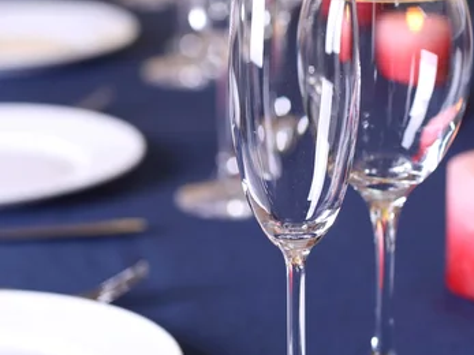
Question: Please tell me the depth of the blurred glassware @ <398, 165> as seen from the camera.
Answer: 0.930 metres.

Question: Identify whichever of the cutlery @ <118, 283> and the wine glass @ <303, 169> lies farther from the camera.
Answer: The cutlery.

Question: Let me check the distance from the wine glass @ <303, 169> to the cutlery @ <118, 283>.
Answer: 0.251 metres.

